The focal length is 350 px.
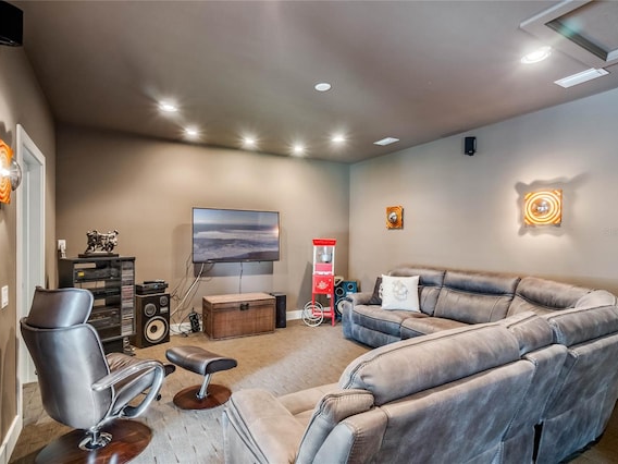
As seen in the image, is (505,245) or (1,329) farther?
(505,245)

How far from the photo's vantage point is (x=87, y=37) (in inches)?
92.3

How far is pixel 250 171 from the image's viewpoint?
5555mm

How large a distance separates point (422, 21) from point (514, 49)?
85 centimetres

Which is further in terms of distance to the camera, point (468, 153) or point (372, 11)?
point (468, 153)

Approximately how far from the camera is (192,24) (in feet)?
7.28

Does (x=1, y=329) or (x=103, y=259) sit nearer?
(x=1, y=329)

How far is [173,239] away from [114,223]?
781mm

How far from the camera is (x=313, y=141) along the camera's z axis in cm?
499

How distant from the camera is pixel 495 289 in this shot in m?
3.95

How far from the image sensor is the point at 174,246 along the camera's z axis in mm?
4910

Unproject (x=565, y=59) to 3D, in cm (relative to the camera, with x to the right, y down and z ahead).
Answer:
(197, -133, 275)

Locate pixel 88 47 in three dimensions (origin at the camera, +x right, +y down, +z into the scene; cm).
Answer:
(-162, -135, 246)

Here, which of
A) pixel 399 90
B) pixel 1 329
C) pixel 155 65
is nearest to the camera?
pixel 1 329

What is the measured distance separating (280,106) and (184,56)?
1.22 meters

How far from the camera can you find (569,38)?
244 cm

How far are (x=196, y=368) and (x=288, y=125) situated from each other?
115 inches

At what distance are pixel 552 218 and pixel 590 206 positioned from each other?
32cm

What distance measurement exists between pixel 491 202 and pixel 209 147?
395 centimetres

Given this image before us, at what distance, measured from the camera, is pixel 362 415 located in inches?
42.5

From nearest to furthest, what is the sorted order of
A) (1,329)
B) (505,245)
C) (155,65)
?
1. (1,329)
2. (155,65)
3. (505,245)

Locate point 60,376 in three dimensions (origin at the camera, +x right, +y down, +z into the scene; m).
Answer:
(-1.47, 0.85, 1.98)

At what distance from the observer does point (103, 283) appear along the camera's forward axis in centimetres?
391
